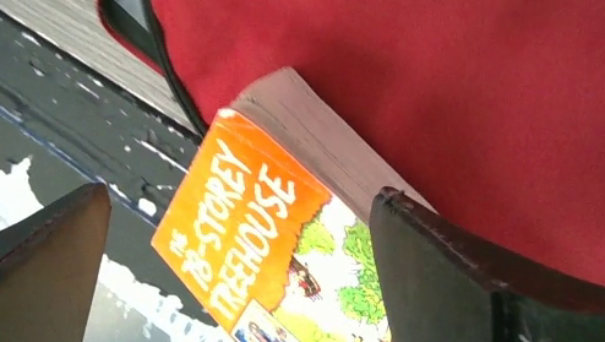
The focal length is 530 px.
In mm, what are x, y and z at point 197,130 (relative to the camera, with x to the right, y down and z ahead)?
(-54, -21, 267)

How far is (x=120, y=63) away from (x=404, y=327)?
8.84 inches

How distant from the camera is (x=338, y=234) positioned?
200 mm

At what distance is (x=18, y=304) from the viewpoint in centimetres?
9.0

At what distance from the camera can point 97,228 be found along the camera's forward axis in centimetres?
13.8

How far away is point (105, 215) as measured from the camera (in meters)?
0.147

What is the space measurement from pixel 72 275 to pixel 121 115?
0.193m

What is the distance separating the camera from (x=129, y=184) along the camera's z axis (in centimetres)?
30.9

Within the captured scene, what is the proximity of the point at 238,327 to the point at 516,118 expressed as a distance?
0.539 feet

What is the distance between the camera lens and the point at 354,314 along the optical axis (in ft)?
0.713

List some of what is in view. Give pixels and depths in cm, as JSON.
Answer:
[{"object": "orange book", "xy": [261, 226], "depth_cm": 22.1}, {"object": "bag", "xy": [494, 3], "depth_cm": 16.8}]

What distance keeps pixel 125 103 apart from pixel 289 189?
140 millimetres

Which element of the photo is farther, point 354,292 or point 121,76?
point 121,76

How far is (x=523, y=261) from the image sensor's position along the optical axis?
9.7cm

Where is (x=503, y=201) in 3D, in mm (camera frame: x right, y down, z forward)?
(72, 11, 202)

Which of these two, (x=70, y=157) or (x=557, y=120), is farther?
(x=70, y=157)

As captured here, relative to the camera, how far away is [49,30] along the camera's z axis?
296 millimetres

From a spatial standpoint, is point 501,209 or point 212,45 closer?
point 501,209
